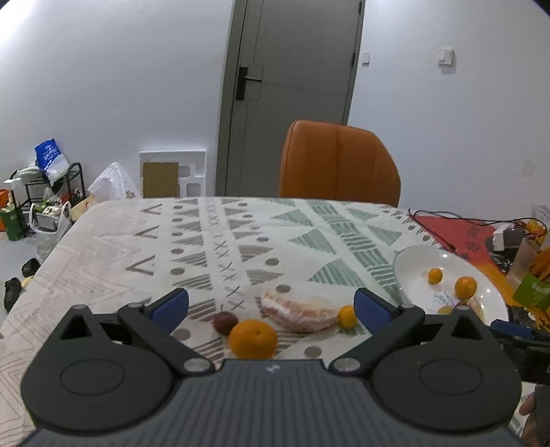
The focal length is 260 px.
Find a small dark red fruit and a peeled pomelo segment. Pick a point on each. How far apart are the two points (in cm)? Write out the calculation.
Small dark red fruit: at (225, 322), depth ≈ 22.0 cm
Peeled pomelo segment: at (298, 311), depth ≈ 24.3 cm
Offset across the image ≈ 6.9 cm
Depth offset = 24.3 - 22.0 = 2.3 cm
Straight-line distance = sqrt(offset across the image^2 + depth offset^2) = sqrt(6.9^2 + 2.3^2) = 7.3 cm
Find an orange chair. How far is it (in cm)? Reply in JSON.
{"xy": [339, 165], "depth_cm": 79.5}
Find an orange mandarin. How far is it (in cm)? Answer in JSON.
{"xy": [253, 339], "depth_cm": 19.4}
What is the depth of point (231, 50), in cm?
123.1
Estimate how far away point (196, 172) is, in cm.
155.3
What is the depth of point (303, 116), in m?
1.539
